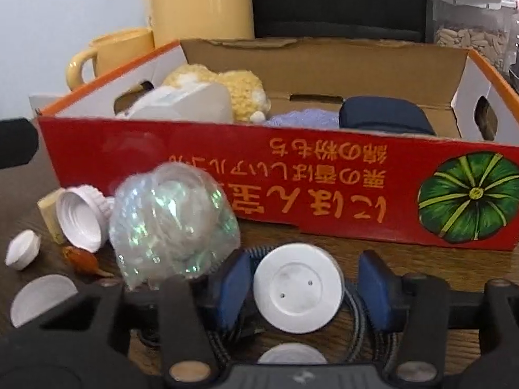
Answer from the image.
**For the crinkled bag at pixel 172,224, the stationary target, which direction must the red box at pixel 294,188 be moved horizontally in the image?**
Left

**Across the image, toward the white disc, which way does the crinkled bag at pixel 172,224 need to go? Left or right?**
Right

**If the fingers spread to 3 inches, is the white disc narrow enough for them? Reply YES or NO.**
YES

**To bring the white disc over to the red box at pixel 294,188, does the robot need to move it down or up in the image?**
Up

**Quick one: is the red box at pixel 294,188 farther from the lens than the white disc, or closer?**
Farther

